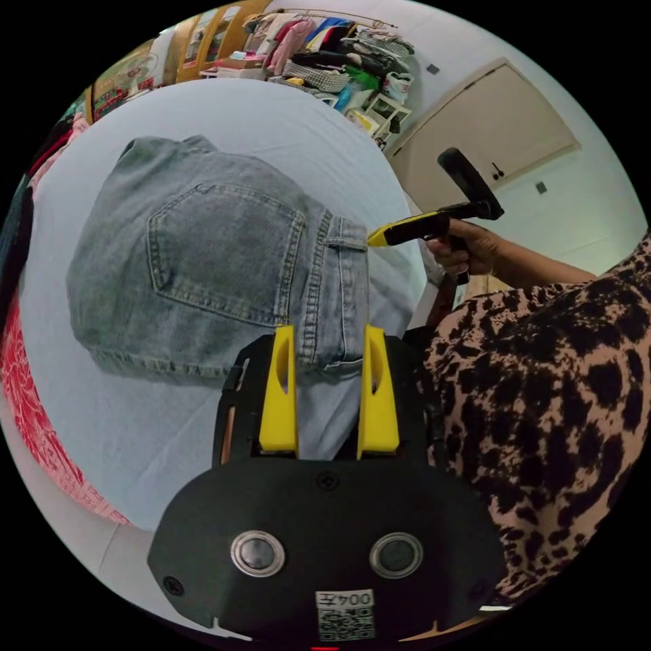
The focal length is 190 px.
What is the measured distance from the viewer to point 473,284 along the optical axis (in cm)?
128.4

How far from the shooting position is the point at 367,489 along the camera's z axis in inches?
1.70

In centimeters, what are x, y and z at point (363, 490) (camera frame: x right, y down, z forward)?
(1.0, 4.5, 4.3)

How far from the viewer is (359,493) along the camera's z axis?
0.042 metres

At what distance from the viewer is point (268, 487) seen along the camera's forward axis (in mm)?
43

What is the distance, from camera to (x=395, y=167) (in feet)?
5.366

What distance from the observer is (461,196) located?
1424 mm

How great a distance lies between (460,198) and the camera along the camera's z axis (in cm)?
144.3

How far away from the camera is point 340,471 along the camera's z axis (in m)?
0.048

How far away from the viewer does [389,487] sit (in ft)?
0.141

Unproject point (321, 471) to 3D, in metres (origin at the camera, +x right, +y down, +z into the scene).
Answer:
(-0.002, 0.041, 0.048)

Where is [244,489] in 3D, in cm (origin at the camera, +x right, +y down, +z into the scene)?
(-2.5, 4.6, 4.1)
